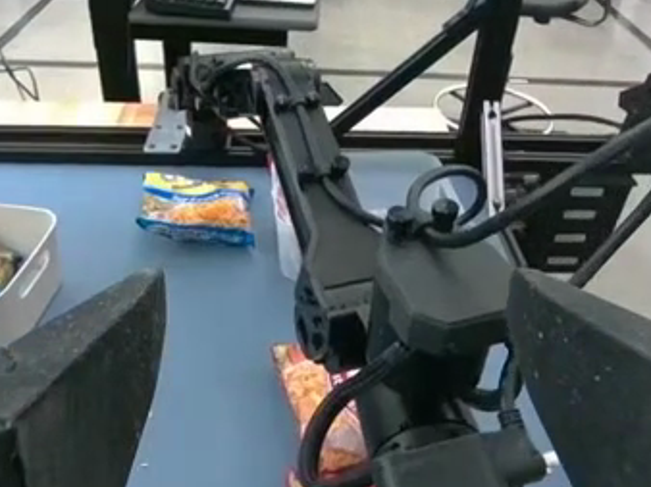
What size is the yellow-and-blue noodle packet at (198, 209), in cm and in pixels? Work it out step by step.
Physical span ≈ 11.8 cm
Endpoints: (143, 203), (248, 215)
Span in the image = sqrt((248 - 143)^2 + (215 - 203)^2) = 106 px
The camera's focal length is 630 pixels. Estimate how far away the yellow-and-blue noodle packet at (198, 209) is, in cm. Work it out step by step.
Depth = focal length * physical span / span in the image = 630 * 11.8 / 106 = 70.1 cm
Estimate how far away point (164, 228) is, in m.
0.679
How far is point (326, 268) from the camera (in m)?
0.356
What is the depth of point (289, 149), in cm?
41.2
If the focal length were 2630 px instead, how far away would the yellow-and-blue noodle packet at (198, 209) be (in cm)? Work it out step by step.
Depth = focal length * physical span / span in the image = 2630 * 11.8 / 106 = 292.8 cm
